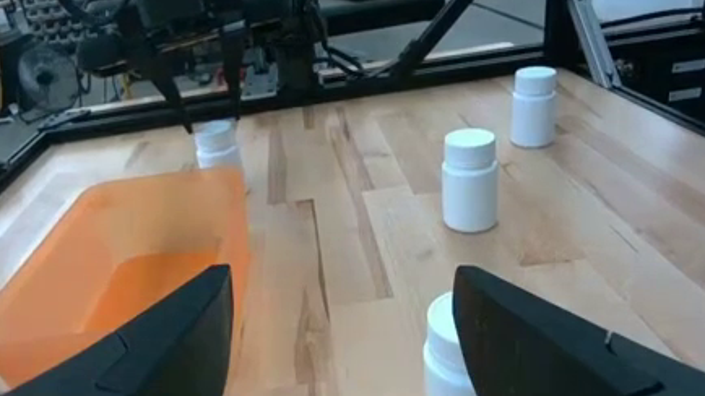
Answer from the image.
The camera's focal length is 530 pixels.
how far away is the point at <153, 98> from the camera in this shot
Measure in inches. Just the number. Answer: 27.8
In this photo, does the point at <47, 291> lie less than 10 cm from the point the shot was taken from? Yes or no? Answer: no
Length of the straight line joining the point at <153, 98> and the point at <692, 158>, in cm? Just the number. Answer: 61.5
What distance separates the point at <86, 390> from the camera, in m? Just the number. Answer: 0.056
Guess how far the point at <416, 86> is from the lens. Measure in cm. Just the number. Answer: 68.6
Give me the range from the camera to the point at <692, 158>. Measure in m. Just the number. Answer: 0.449
